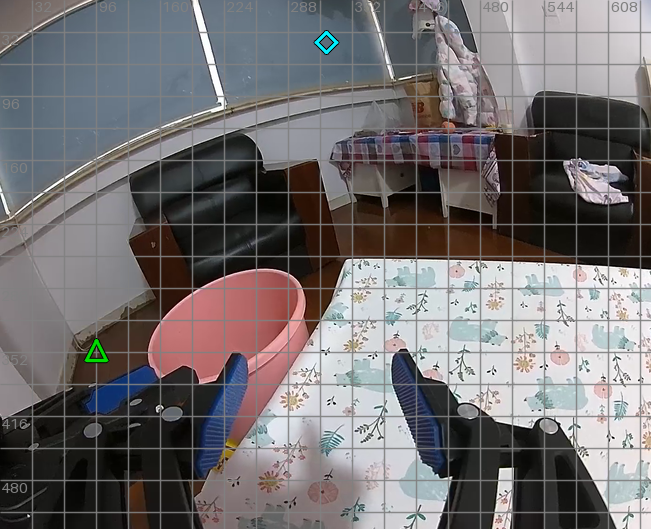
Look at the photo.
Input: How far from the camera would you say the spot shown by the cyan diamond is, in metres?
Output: 1.81m
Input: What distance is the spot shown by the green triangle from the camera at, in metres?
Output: 1.30m
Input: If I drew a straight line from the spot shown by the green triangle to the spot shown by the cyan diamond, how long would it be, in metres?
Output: 2.71m
